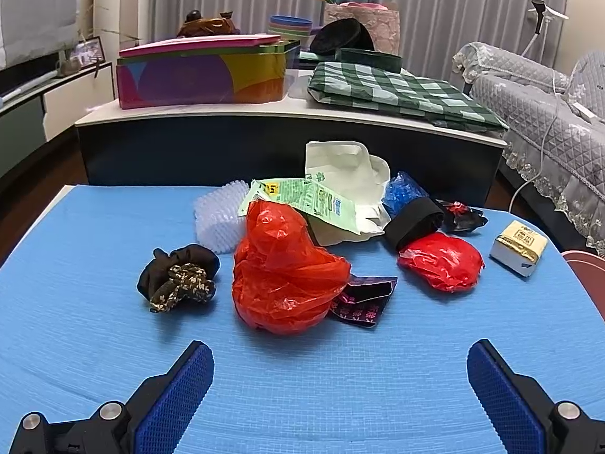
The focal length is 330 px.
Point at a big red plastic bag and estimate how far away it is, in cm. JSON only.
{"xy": [284, 271], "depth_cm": 19.2}
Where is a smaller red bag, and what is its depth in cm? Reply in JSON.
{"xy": [439, 259], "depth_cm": 29.1}
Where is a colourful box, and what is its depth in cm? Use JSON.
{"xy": [205, 77], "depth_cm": 33.6}
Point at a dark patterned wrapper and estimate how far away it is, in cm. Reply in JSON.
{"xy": [364, 301], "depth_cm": 26.3}
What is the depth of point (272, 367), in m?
0.215
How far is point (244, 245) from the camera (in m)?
0.209
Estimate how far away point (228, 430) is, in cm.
17.4
